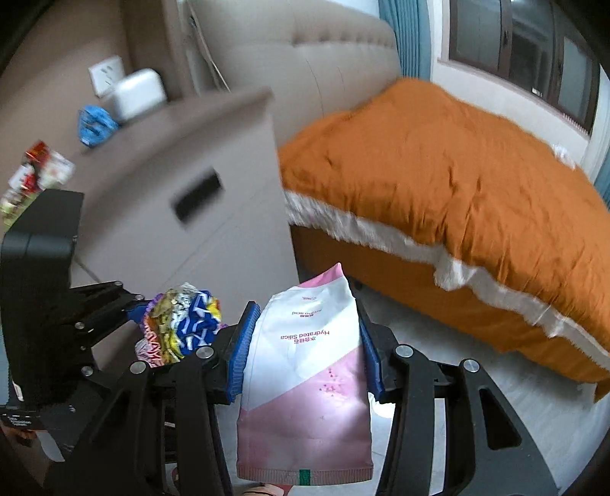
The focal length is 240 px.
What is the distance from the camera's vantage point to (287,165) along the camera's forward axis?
631mm

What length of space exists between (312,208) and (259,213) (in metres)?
0.245

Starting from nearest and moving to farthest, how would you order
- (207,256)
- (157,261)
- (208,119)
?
(208,119)
(157,261)
(207,256)

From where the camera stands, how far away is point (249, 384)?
0.078m

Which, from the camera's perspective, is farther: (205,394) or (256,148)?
(256,148)

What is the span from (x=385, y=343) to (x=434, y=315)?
2.476 ft

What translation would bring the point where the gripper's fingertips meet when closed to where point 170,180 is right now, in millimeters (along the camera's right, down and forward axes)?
(-148, -114, 90)

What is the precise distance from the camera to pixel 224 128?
0.245 meters

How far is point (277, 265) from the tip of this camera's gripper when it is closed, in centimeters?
40.0

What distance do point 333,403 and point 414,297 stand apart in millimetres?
715

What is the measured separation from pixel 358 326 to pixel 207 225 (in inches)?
10.41

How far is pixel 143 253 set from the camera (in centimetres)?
22.0

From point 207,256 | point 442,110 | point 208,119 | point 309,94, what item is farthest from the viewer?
point 442,110

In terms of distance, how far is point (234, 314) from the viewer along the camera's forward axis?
0.441 meters

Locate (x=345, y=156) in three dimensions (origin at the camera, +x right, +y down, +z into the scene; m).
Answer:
(0.118, -0.264, 0.612)

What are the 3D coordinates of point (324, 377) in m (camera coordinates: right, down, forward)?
(0.008, 0.046, 0.077)

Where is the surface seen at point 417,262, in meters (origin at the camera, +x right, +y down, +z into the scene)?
(0.301, 0.029, 0.568)

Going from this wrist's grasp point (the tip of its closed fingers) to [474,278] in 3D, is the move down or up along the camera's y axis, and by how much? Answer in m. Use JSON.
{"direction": "down", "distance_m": 0.031}

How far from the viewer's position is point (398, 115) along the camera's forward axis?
2.783ft

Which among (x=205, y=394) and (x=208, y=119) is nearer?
(x=205, y=394)

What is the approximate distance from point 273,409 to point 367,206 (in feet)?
1.752

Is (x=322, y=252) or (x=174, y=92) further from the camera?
(x=322, y=252)

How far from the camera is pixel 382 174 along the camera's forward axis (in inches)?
21.86

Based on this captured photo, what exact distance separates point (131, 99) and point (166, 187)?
0.281 metres

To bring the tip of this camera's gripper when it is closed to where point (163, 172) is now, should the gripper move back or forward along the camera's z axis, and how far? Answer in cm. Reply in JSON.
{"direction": "forward", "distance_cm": 7.5}

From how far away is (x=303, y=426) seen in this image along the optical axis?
6.4cm

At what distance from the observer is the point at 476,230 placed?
1.419ft
